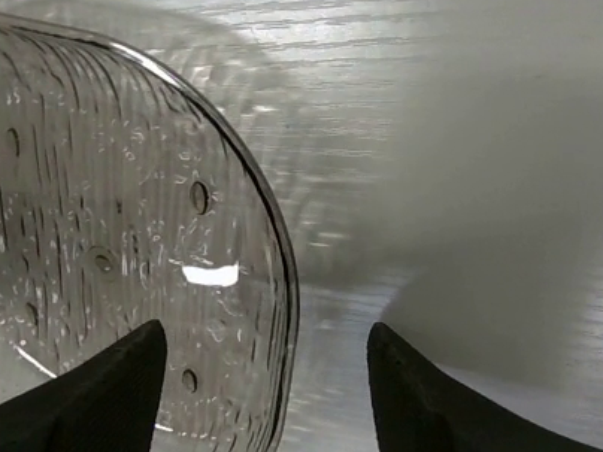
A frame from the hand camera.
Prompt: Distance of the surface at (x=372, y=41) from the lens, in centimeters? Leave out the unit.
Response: 12.2

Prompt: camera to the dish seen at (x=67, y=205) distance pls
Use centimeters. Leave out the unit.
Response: 17.5

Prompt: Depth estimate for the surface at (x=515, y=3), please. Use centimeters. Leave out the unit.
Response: 10.9

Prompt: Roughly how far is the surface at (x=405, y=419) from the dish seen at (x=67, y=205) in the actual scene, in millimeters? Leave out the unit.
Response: 123

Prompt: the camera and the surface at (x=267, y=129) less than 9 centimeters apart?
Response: No

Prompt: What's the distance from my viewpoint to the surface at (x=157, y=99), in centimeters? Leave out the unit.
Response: 14.8

